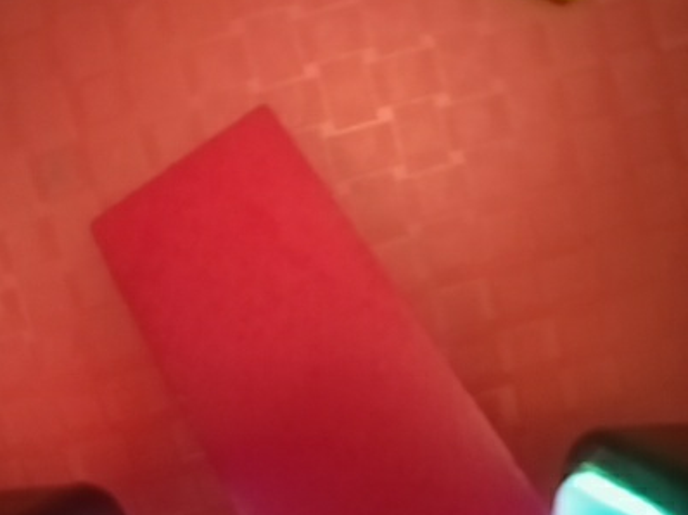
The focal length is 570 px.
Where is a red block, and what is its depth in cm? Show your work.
Pixel: (389, 510)
Opposite edges: (212, 459), (415, 322)
Span in the image = sqrt((415 - 212)^2 + (459 - 322)^2) = 245 px
Actual span ≈ 3.2 cm
Depth = focal length * actual span / span in the image = 570 * 3.2 / 245 = 7.4 cm
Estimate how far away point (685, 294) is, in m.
0.090
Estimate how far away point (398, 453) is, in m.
0.075
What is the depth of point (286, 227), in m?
0.075
